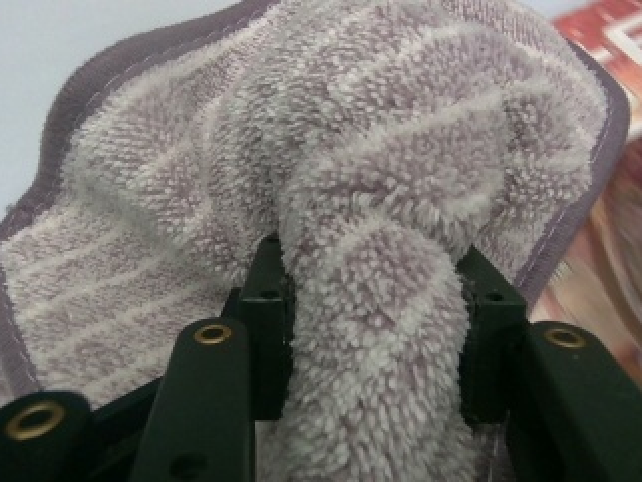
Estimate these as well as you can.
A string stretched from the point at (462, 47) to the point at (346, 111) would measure 0.028 m.
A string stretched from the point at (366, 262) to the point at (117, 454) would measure 0.047 m.
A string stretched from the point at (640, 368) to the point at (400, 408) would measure 0.079 m.
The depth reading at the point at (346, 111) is 0.083 m.
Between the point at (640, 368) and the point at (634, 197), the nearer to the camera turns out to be the point at (640, 368).
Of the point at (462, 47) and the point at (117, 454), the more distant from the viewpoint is the point at (462, 47).
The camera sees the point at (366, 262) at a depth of 0.074 m.
